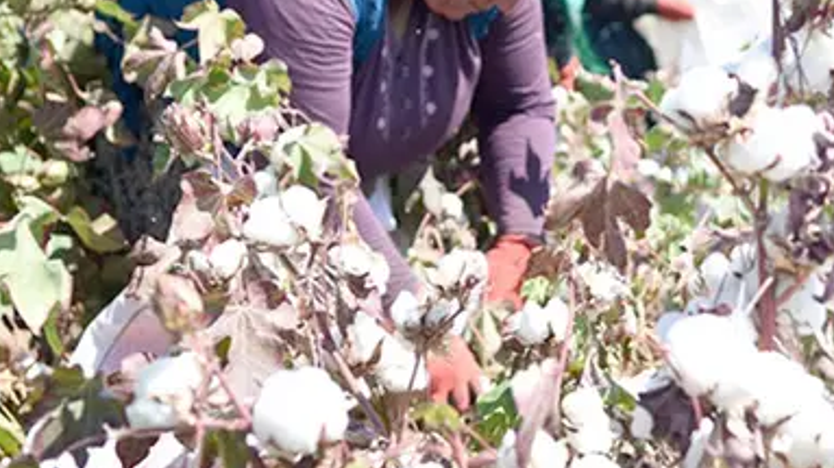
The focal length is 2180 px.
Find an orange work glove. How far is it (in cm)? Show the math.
Location: (508, 271)
Edges: (499, 303), (514, 236)
Size in the image = √((514 - 499)² + (303 - 236)²) = 69 px
Real size ≈ 9.6 cm
Depth = focal length × real size / size in the image = 2180 × 9.6 / 69 = 303.3 cm
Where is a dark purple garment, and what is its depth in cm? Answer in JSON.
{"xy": [406, 83], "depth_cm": 306.2}
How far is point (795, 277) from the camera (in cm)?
189.8
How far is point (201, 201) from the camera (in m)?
2.147
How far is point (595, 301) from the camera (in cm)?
222.8
